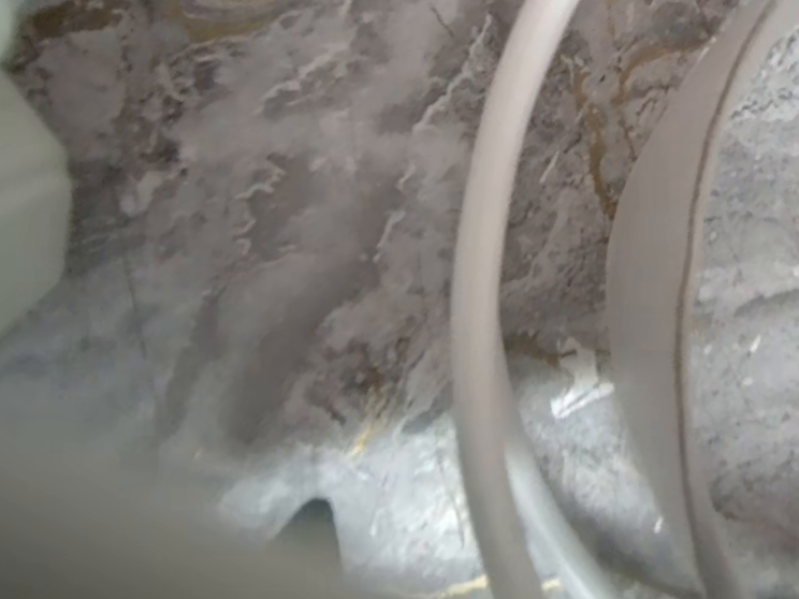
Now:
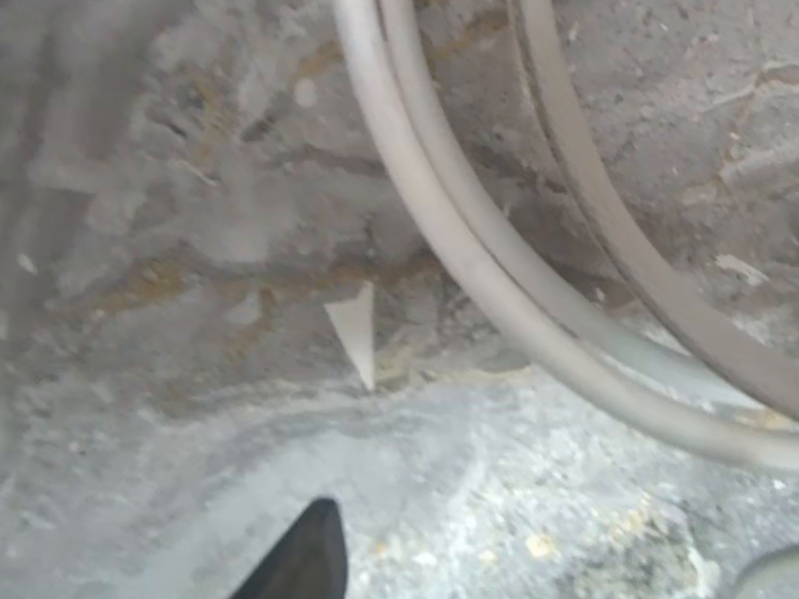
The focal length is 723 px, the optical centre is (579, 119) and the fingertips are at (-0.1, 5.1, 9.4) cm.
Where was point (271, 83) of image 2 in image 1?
[444, 372]
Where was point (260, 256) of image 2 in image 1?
[400, 559]
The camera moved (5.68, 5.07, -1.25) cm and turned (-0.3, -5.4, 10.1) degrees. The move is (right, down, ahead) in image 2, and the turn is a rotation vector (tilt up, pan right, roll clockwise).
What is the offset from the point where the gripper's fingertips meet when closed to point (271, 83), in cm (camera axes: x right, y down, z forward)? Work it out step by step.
Same point in image 1: (444, 372)
Lens distortion: small
With the camera's turn undone = (444, 372) rotated by (0.3, 5.4, -10.1) degrees = (559, 379)
Disparity in y = 379 - 83 = 296 px
Pixels from centre = 379 - 119 = 260 px
Depth = (focal length * move down - pixels from centre * move ahead) / disparity = (723 * 5.07 - 260 * (-1.25)) / 296 = (3665.61 - (-325)) / 296 = 3990.61 / 296 = 13.5 cm
Right of the camera = (x - centre x) * depth / focal length = (271 - 579) * 13.5 / 723 = -5.8 cm
Down from the camera = (y - centre y) * depth / focal length = (83 - 119) * 13.5 / 723 = -0.7 cm
Offset = (right, down, depth) - fingertips = (-5.8, -0.7, 13.5) - (-0.1, 5.1, 9.4) = (-5.7, -5.8, 4.1) cm
Would closing now pinch that exact spot? no
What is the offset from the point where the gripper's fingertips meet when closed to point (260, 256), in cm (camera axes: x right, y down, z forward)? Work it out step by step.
Same point in image 1: (400, 559)
Lens distortion: small
With the camera's turn undone = (400, 559) rotated by (0.3, 5.4, -10.1) degrees = (549, 566)
Disparity in y = 566 - 256 = 310 px
Pixels from centre = 566 - 119 = 447 px
Depth = (focal length * move down - pixels from centre * move ahead) / disparity = (723 * 5.07 - 447 * (-1.25)) / 310 = (3665.61 - (-558.75)) / 310 = 4224.36 / 310 = 13.6 cm
Right of the camera: about -6.0 cm
Down from the camera: about 2.4 cm
Offset = (right, down, depth) - fingertips = (-6.0, 2.4, 13.6) - (-0.1, 5.1, 9.4) = (-5.9, -2.7, 4.2) cm
Would closing now pinch that exact spot? no
